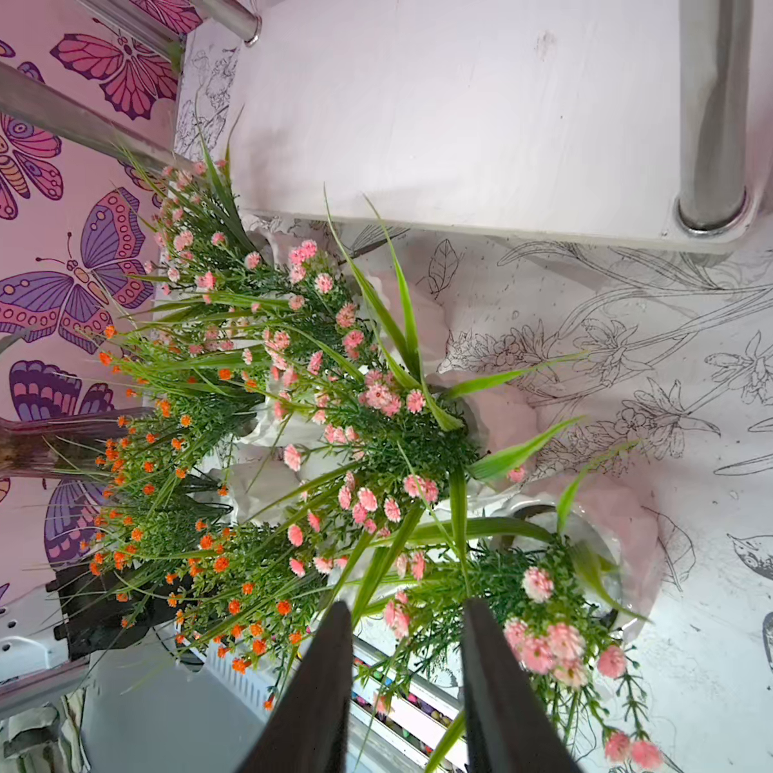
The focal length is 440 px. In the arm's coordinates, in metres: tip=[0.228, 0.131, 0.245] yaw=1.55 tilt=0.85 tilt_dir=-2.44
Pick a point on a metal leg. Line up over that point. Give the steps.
Metal leg: pixel (714, 25)
Where the gripper would land: (548, 548)
Offset right in the picture ≈ 0.064 m
Offset up in the picture ≈ 0.138 m
Picture right, in the arm's axes = (cos(yaw), sin(yaw)) = (cos(1.55), sin(1.55)) = (0.021, 1.000)
Picture up, in the arm's axes = (-sin(yaw), cos(yaw)) = (-1.000, 0.021)
Move = offset right × picture right + offset up × picture up = 0.064 × (0.021, 1.000) + 0.138 × (-1.000, 0.021) = (-0.137, 0.067) m
Target = tip + move = (0.228, 0.131) + (-0.137, 0.067) = (0.091, 0.198) m
Distance to move = √((-0.137)² + 0.067²) = 0.153 m
Lined up to begin with (within 0.02 m)? 0.153 ≥ 0.02, so no
